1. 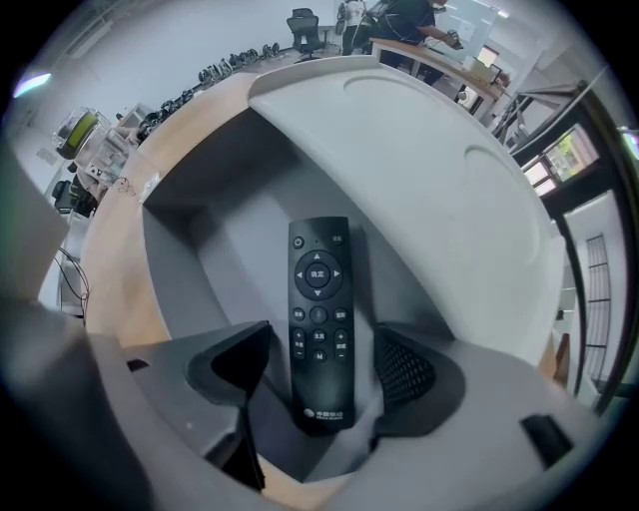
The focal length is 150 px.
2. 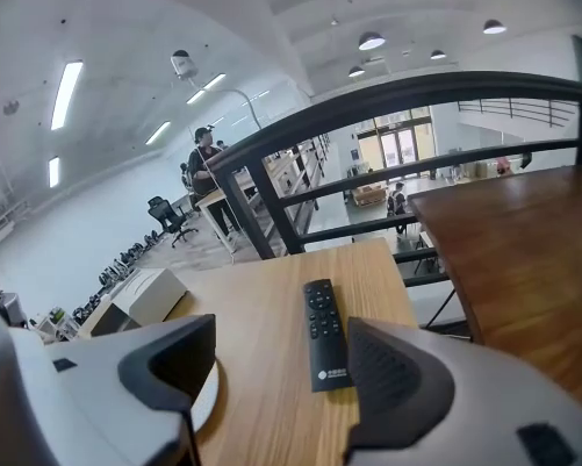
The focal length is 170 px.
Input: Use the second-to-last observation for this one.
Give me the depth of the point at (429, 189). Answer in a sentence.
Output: The camera is separated from the point at (429, 189) by 5.5cm.
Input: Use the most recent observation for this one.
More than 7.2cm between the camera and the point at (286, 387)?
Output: Yep.
